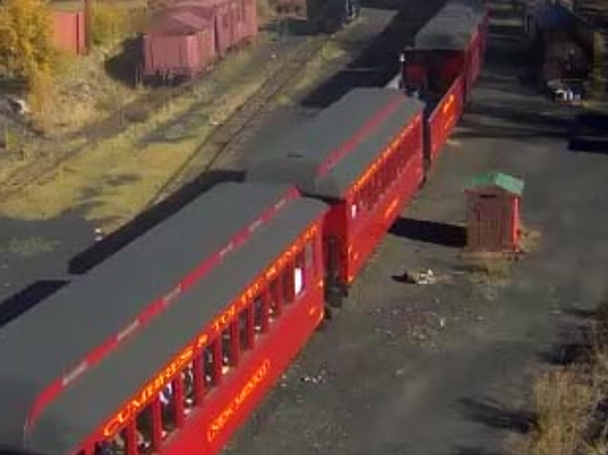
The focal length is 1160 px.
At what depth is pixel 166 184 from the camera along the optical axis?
94.0 feet

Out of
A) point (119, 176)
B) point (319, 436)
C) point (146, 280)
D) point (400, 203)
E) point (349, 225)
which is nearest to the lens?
point (146, 280)

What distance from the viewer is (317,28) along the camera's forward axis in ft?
178

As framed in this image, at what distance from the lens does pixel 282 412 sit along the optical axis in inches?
644

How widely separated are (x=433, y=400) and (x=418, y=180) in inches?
424

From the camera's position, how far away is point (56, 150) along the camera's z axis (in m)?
32.7

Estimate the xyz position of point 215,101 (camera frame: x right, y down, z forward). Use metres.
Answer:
(-3.05, -4.35, 39.77)

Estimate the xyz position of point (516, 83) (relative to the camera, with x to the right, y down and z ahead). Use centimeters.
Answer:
(760, -518, 4268)

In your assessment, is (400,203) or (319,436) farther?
(400,203)

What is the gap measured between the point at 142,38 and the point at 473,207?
75.2ft

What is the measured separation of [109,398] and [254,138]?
76.6ft

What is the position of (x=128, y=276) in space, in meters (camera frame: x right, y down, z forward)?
(-2.01, 0.57, 13.19)

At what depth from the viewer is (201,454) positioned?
43.3ft

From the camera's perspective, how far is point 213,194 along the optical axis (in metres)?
17.5

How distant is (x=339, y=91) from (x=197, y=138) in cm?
839

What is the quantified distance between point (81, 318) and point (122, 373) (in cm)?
106

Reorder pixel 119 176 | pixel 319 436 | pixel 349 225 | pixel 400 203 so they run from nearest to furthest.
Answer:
pixel 319 436 → pixel 349 225 → pixel 400 203 → pixel 119 176

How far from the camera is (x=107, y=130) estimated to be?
35216 mm

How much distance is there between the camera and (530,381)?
1765cm

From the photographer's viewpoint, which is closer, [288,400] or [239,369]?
[239,369]

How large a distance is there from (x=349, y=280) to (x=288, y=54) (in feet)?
99.9

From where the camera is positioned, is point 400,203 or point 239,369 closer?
point 239,369

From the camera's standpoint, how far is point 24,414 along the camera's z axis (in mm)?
9827
